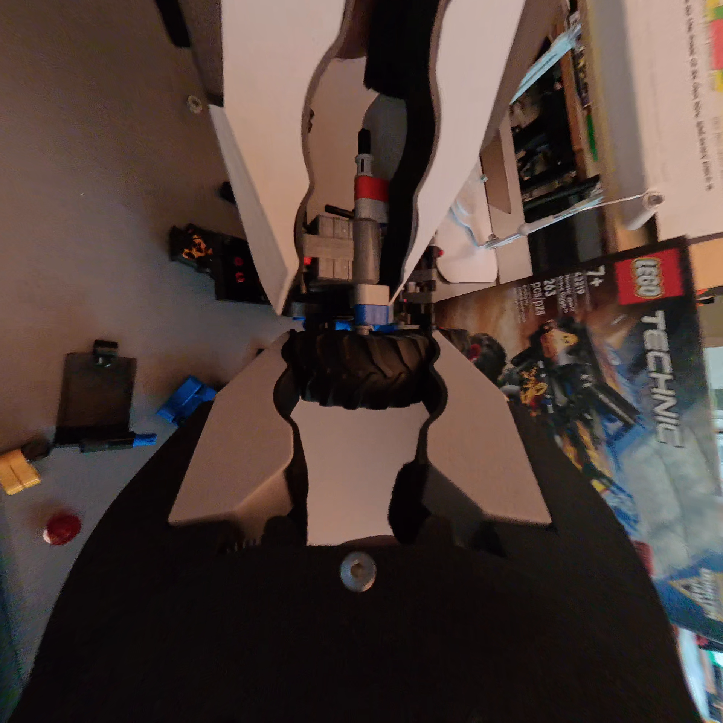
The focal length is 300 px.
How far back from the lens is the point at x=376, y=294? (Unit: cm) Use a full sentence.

The depth of the point at x=376, y=294 is 12.0 cm.

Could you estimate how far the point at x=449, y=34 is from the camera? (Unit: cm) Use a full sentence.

From the viewpoint of this photo, the point at x=449, y=34 is 7.7 cm away.

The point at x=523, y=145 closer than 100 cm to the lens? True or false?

False.

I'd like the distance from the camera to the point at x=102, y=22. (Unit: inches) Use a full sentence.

In this image, the depth of the point at x=102, y=22 is roughly 5.9 in.

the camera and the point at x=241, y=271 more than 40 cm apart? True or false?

False.

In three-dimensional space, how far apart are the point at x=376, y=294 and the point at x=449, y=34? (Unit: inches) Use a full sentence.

The direct distance between the point at x=376, y=294 and the point at x=449, y=34 works out to 2.9 in.

